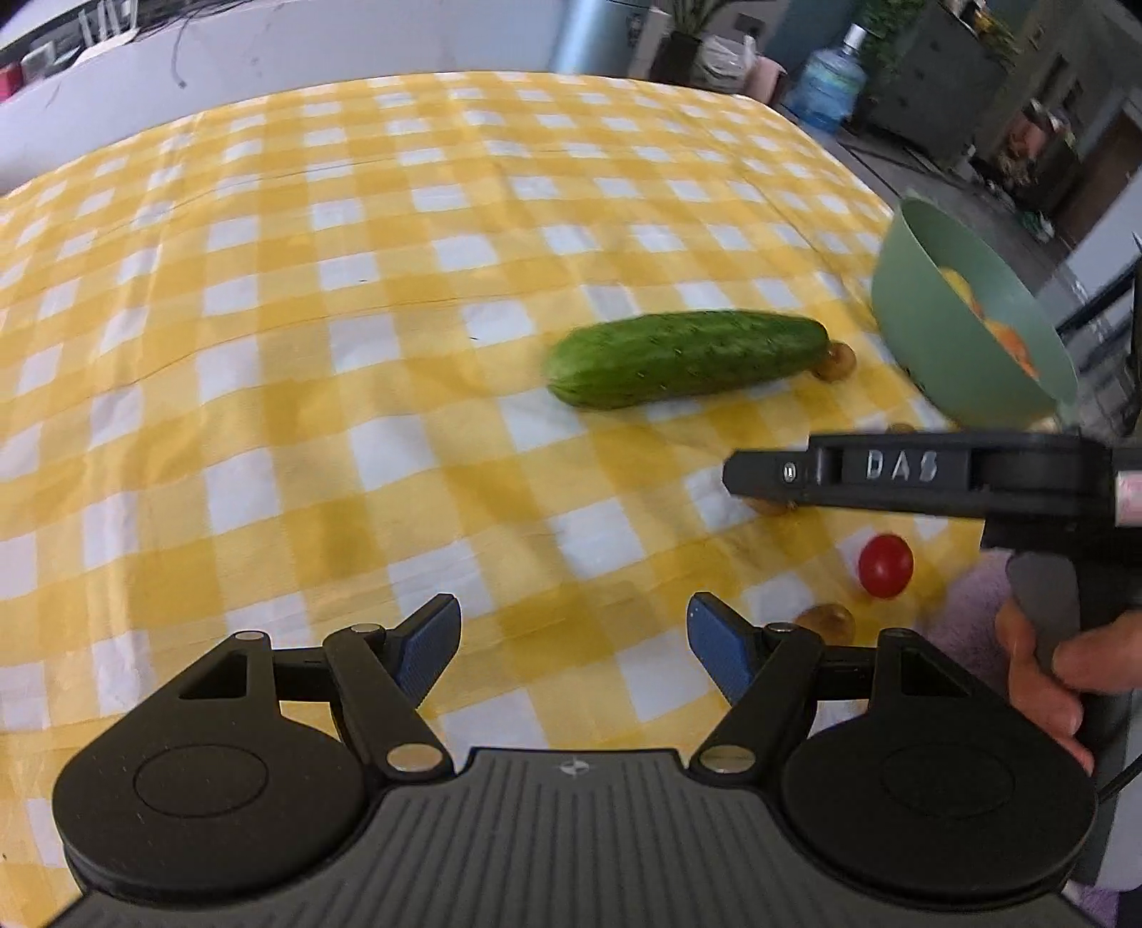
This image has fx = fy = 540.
> Do you think the green bowl at (x=936, y=315) or the red cherry tomato at (x=886, y=566) is closer to the camera?
1: the red cherry tomato 2: the green bowl
1
> How wide does the green cucumber at (x=686, y=359) measure?
1: 18 millimeters 2: 8 millimeters 3: 38 millimeters
3
